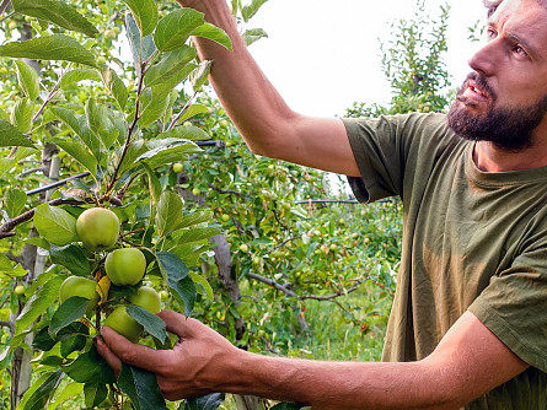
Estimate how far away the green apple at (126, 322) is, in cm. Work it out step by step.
Endpoints: (108, 313), (143, 335)
Physical size ≈ 5.5 cm
Size in pixels = sqrt((143 - 108)^2 + (335 - 313)^2) = 41 px
Focal length ≈ 690 px
Distance from the camera = focal length * physical size / size in pixels = 690 * 5.5 / 41 = 92.6 cm
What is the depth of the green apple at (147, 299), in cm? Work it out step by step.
Endpoints: (131, 294), (161, 309)
Physical size ≈ 4.5 cm
Size in pixels = sqrt((161 - 131)^2 + (309 - 294)^2) = 34 px
Distance from the camera = focal length * physical size / size in pixels = 690 * 4.5 / 34 = 91.3 cm
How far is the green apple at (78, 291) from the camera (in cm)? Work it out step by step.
Endpoints: (59, 291), (97, 291)
Physical size ≈ 4.8 cm
Size in pixels = 97 - 59 = 38 px
Distance from the camera = focal length * physical size / size in pixels = 690 * 4.8 / 38 = 87.2 cm
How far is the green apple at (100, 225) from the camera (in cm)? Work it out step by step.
Endpoints: (75, 228), (119, 228)
Physical size ≈ 5.7 cm
Size in pixels = 119 - 75 = 44 px
Distance from the camera = focal length * physical size / size in pixels = 690 * 5.7 / 44 = 89.4 cm
